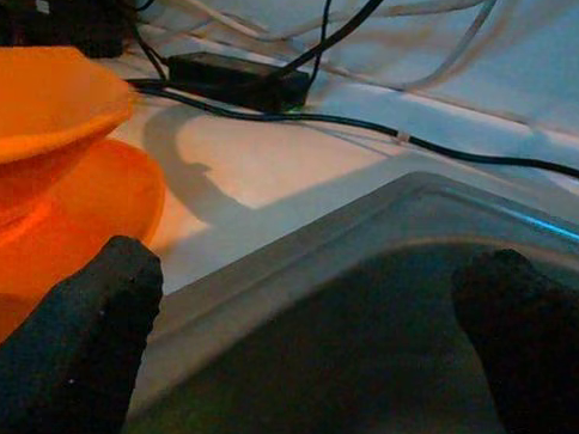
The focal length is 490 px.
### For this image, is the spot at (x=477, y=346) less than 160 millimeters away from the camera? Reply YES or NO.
YES.

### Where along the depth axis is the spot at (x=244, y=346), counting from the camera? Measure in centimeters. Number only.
18.9

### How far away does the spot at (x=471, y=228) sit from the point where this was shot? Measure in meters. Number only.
0.286

